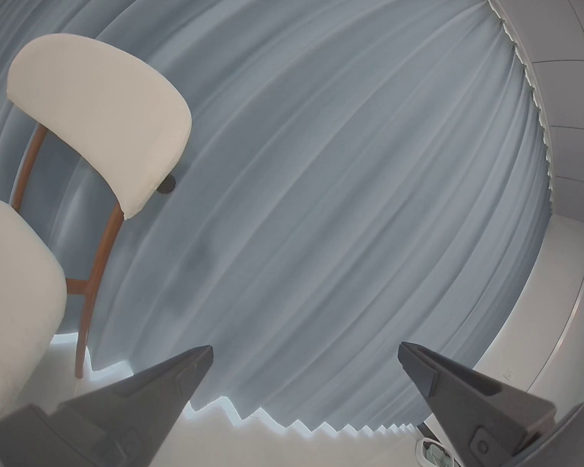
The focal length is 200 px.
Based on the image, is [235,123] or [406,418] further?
[406,418]

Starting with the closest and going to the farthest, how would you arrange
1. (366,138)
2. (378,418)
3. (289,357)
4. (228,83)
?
(228,83)
(366,138)
(289,357)
(378,418)

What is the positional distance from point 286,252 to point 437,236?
55.0cm

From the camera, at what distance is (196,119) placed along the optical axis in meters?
0.402

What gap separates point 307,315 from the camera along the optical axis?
23.74 inches

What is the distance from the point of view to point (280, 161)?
1.483ft

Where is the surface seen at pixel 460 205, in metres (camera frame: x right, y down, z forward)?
(0.639, -0.121, 0.616)

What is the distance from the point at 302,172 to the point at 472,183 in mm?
709

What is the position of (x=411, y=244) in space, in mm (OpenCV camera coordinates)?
(395, 33, 598)

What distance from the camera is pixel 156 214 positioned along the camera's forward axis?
445mm

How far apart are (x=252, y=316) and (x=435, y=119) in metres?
0.833

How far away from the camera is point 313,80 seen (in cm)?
43.4

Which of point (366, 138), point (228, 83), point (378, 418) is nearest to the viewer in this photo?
point (228, 83)

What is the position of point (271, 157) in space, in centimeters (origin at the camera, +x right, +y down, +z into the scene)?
(-4.7, -17.6, 45.1)

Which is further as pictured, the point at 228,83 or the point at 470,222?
the point at 470,222

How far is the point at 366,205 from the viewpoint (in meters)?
0.509

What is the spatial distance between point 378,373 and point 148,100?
114.3 cm

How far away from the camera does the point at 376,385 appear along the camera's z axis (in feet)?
2.461

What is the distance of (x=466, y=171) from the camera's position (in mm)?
590

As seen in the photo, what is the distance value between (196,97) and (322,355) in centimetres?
85.0

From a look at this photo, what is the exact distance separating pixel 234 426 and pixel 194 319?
552 millimetres

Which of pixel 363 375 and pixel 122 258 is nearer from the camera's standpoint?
pixel 122 258

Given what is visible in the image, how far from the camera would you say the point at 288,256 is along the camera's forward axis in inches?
21.03
